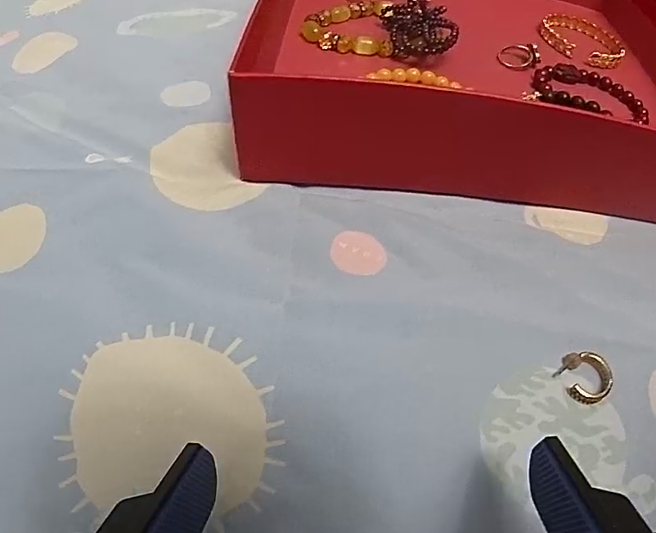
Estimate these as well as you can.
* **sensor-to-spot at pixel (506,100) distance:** 148 mm
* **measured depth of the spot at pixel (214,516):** 121 mm
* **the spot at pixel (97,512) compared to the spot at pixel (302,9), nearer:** the spot at pixel (97,512)
